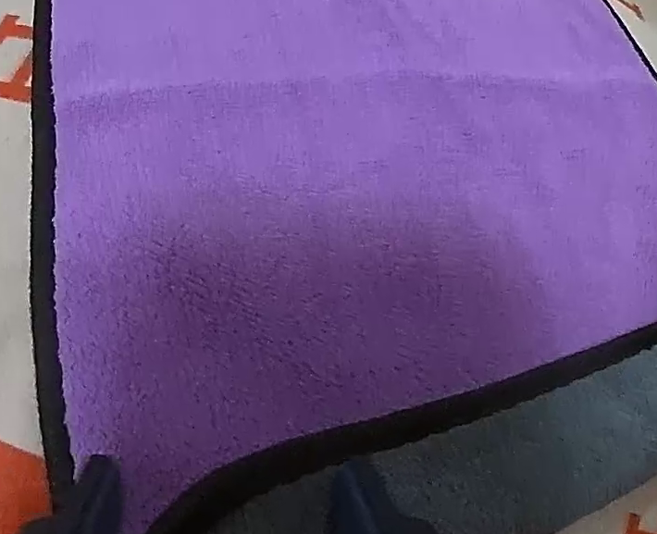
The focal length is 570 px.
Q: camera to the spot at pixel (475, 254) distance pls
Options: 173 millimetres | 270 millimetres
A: 173 millimetres
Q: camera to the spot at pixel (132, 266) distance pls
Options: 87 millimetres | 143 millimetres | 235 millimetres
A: 143 millimetres
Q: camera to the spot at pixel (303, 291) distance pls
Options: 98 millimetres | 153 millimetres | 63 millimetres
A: 153 millimetres
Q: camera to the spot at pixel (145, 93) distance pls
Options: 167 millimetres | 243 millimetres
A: 167 millimetres
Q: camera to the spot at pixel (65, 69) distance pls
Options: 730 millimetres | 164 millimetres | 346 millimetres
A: 164 millimetres
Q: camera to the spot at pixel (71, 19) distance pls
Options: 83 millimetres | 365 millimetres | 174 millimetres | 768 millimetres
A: 174 millimetres
